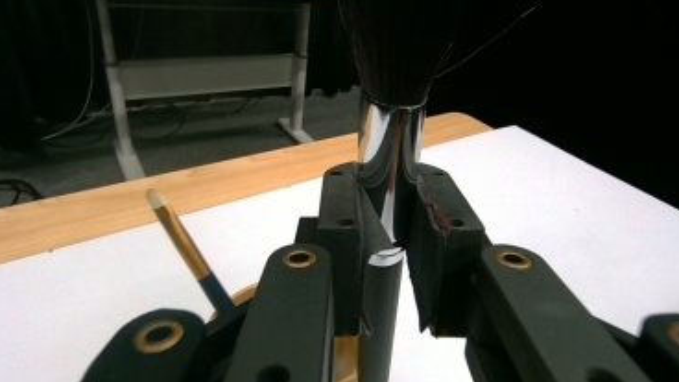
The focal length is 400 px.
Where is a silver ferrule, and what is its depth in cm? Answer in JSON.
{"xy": [390, 124], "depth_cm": 8.3}
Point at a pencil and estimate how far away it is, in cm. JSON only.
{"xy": [187, 248], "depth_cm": 17.0}
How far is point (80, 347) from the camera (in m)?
0.24
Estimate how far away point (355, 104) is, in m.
2.51
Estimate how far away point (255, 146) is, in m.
1.87
